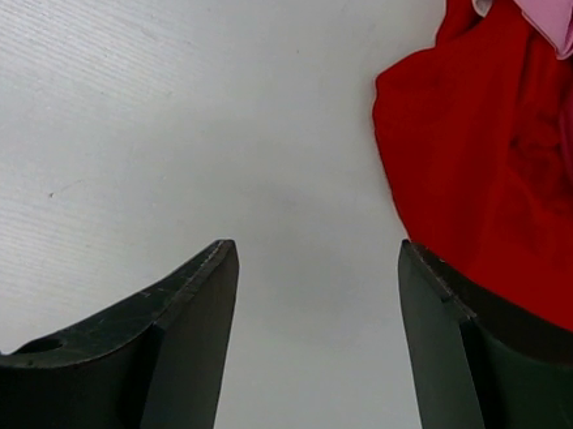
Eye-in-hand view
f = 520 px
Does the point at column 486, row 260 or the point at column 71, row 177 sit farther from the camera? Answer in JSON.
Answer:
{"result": "point at column 486, row 260"}
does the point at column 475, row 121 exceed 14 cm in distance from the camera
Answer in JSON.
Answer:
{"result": true}
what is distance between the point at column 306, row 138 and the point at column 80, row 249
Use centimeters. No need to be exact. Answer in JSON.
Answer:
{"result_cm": 15}
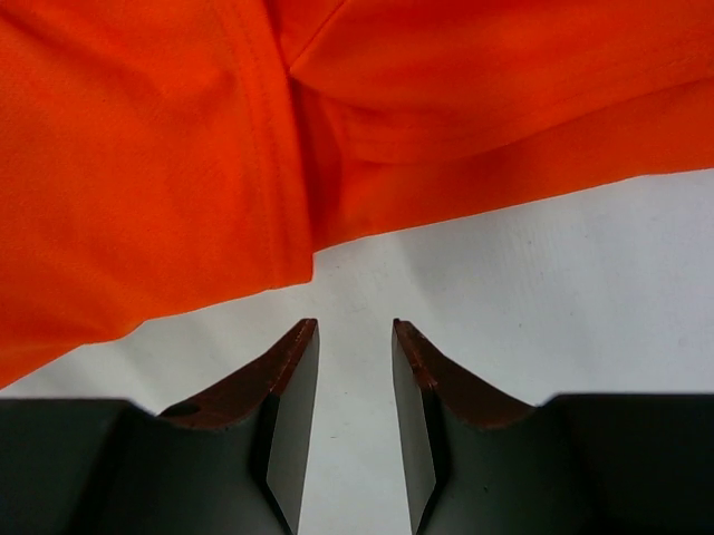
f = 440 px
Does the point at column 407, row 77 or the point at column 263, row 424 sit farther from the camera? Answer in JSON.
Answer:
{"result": "point at column 407, row 77"}
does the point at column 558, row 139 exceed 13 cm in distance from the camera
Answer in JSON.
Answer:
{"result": true}
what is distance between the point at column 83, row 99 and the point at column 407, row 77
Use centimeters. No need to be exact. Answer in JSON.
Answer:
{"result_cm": 12}
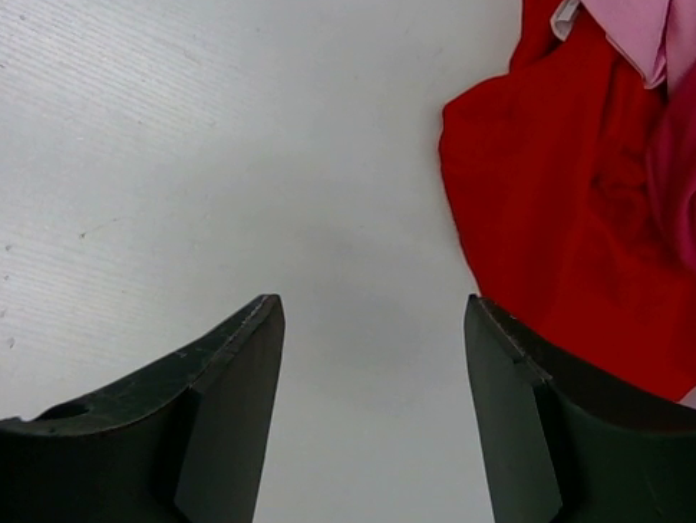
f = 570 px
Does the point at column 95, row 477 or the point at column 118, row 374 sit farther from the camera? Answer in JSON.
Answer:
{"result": "point at column 118, row 374"}
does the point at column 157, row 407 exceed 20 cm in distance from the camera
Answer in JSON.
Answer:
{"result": false}
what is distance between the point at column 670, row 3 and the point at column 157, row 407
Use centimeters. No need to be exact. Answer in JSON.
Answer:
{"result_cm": 32}
